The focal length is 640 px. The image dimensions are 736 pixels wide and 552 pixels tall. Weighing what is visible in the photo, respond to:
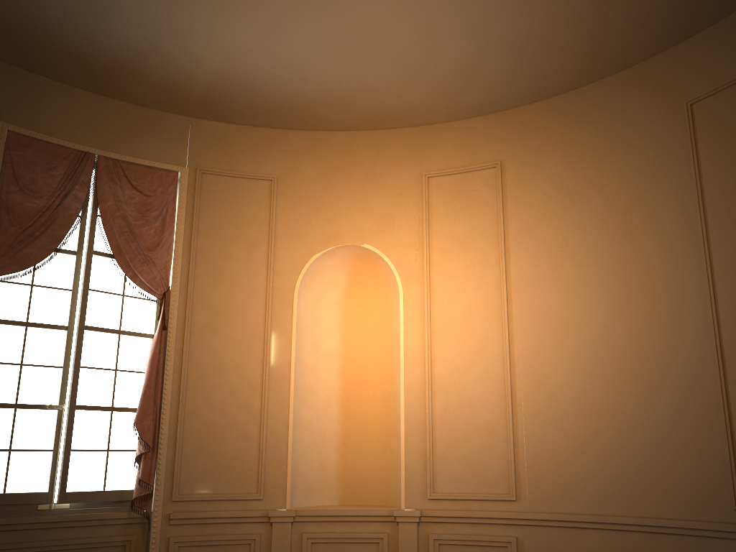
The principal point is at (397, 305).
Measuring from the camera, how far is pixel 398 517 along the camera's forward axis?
16.6 ft

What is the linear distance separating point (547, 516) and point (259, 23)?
4105mm

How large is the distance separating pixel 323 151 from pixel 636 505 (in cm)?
395

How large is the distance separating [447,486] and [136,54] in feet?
13.5

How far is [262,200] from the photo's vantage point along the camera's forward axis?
572cm

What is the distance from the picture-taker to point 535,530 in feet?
15.6

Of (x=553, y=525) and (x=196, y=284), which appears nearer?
(x=553, y=525)

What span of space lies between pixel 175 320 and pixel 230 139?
1738 mm

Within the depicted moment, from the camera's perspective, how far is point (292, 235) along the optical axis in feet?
18.7

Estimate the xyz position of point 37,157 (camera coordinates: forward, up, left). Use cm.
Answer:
(489, 113, 277)

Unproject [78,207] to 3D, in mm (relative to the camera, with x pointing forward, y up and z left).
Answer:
(5077, 781, 2539)

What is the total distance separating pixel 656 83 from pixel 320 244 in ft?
9.85

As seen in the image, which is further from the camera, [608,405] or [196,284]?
[196,284]

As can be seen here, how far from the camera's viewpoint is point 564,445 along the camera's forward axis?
4.78 m

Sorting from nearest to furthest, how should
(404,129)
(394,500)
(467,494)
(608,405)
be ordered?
(608,405) → (467,494) → (394,500) → (404,129)

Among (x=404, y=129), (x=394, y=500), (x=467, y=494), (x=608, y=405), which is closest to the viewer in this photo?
(x=608, y=405)

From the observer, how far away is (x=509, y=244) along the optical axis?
5328mm

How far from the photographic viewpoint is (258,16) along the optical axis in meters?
4.41

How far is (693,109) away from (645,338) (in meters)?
1.67

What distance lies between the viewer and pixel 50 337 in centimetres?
496

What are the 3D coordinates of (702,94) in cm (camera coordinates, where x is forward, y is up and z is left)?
(448, 148, -215)

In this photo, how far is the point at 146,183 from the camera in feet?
17.8
